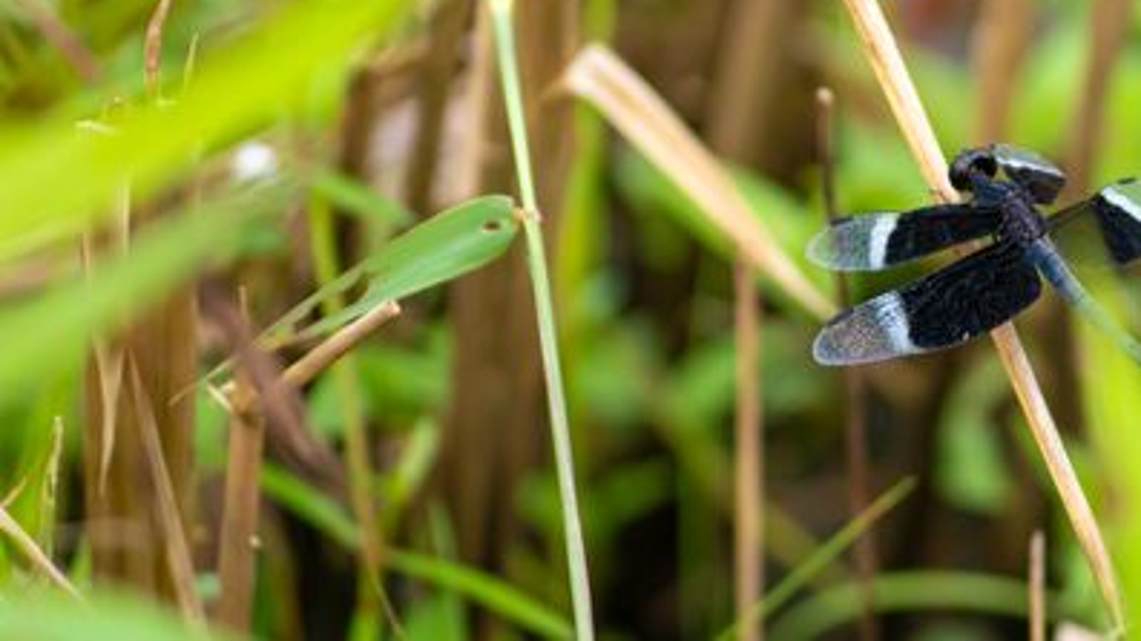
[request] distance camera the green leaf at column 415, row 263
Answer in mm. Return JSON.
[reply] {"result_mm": 465}
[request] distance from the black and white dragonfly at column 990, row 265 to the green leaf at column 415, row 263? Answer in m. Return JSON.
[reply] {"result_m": 0.09}
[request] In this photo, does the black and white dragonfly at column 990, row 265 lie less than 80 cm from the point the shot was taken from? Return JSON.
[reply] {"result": true}
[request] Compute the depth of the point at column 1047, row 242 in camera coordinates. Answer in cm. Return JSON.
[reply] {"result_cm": 52}
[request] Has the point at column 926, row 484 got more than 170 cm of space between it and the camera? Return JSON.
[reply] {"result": false}
